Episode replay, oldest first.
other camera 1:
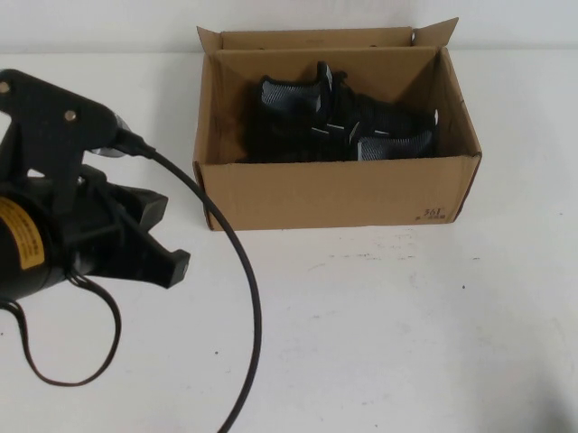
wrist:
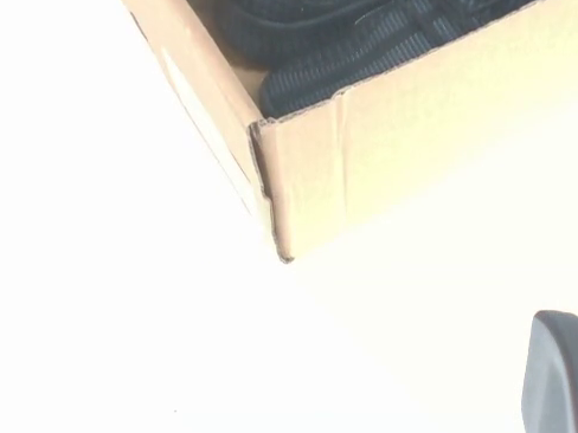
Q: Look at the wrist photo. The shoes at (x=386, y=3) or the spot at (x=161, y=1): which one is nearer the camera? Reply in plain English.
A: The spot at (x=161, y=1), by the look of it.
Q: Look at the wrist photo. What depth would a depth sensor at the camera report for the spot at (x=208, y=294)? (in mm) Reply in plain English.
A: Approximately 396 mm.
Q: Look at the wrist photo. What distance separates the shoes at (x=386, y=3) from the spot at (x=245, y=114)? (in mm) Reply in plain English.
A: Estimated: 162 mm.
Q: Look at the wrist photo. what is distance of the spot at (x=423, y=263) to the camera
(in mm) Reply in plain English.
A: Depth: 388 mm.
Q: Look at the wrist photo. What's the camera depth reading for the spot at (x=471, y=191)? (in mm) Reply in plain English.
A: 409 mm.
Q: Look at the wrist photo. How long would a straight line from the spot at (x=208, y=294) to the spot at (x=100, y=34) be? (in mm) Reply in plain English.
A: 223 mm
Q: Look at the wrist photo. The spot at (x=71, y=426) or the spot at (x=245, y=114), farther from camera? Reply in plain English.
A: I think the spot at (x=71, y=426).
